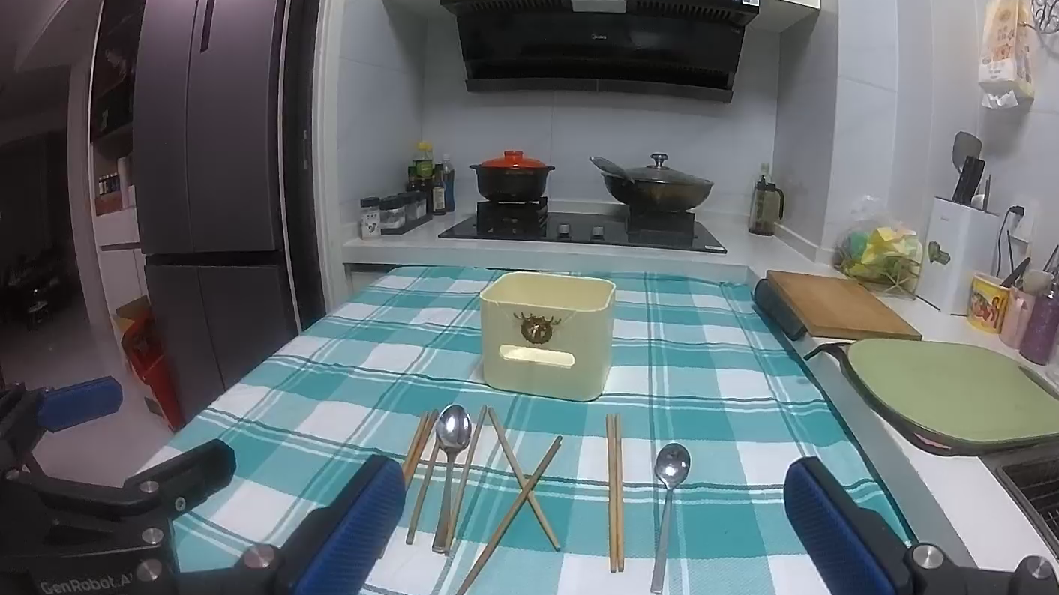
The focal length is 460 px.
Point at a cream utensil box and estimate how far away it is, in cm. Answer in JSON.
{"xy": [547, 325], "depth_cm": 54.5}
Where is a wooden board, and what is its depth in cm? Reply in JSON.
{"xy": [839, 308], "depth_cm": 72.0}
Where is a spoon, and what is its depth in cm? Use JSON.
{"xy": [673, 460], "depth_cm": 44.7}
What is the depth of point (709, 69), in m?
1.251
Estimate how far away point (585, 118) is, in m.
1.463
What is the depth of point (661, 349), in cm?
72.4
